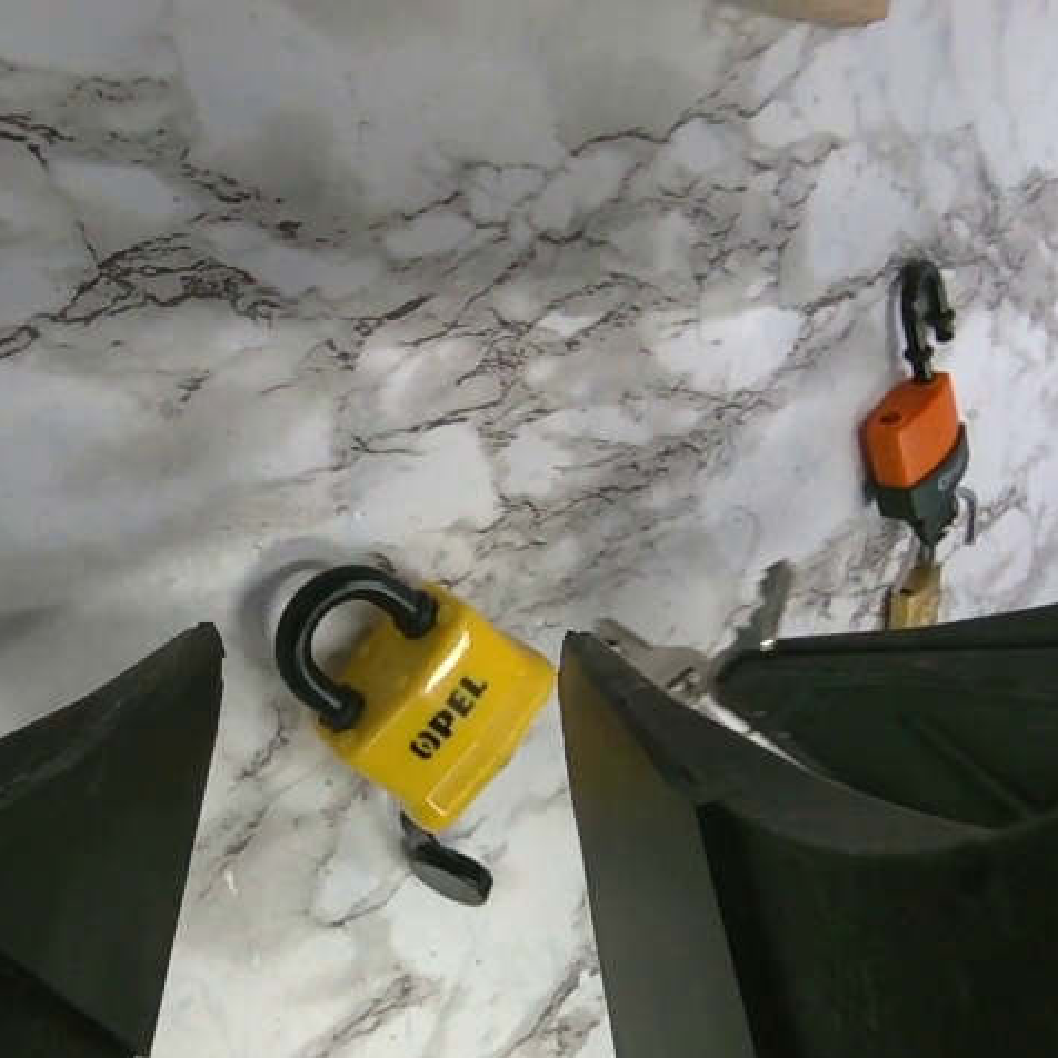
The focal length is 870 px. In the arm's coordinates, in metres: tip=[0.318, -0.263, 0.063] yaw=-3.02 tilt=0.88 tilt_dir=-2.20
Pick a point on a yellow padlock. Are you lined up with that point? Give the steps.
Yellow padlock: pixel (438, 694)
Spot straight below the gripper: (255, 585)
Offset right in the image ≈ 0.029 m
Offset up in the image ≈ -0.025 m
Image right, in the arm's axes = (cos(yaw), sin(yaw)) = (cos(-3.02), sin(-3.02)) = (-0.993, -0.121)
Image up, in the arm's axes = (-sin(yaw), cos(yaw)) = (0.121, -0.993)
Move = offset right · image right + offset up · image up = 0.029 · (-0.993, -0.121) + (-0.025) · (0.121, -0.993) = (-0.032, 0.021) m
Goal = tip + move = (0.318, -0.263) + (-0.032, 0.021) = (0.286, -0.242) m
Length of the move = √((-0.032)² + 0.021²) = 0.038 m
Lined up (within 0.02 m)? 0.038 ≥ 0.02, so no
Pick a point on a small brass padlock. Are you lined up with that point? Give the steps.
Small brass padlock: pixel (919, 590)
Spot straight below the gripper: (255, 585)
Offset right in the image ≈ 0.316 m
Offset up in the image ≈ -0.067 m
Image right, in the arm's axes = (cos(yaw), sin(yaw)) = (cos(-3.02), sin(-3.02)) = (-0.993, -0.121)
Image up, in the arm's axes = (-sin(yaw), cos(yaw)) = (0.121, -0.993)
Move = offset right · image right + offset up · image up = 0.316 · (-0.993, -0.121) + (-0.067) · (0.121, -0.993) = (-0.322, 0.028) m
Goal = tip + move = (0.318, -0.263) + (-0.322, 0.028) = (-0.004, -0.235) m
Length of the move = √((-0.322)² + 0.028²) = 0.323 m
Lined up (within 0.02 m)? 0.323 ≥ 0.02, so no
